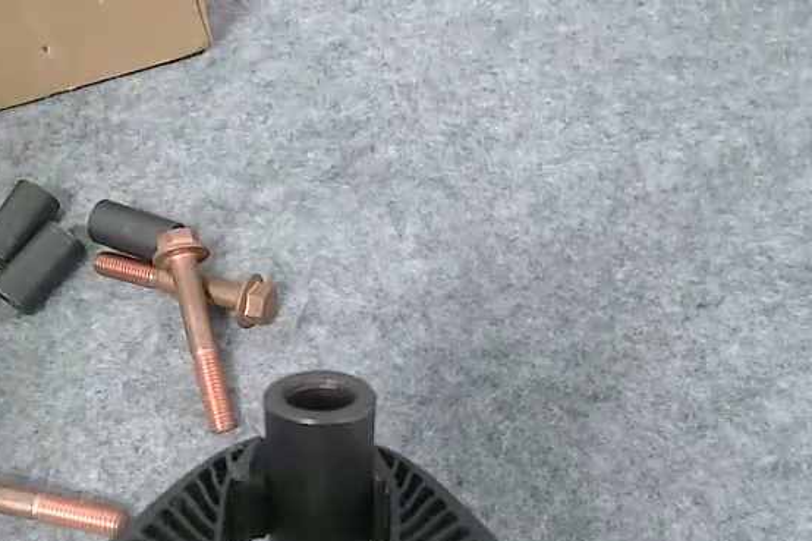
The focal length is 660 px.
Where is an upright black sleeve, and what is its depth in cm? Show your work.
Pixel: (318, 417)
Edges: (262, 481), (372, 485)
Span in the image = √((372 - 262)² + (485 - 481)²) = 110 px
Real span ≈ 2.1 cm
Distance from the camera = focal length × real span / span in the image = 660 × 2.1 / 110 = 12.6 cm
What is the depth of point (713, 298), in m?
0.248
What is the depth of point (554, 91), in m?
0.291
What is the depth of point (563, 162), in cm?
27.5
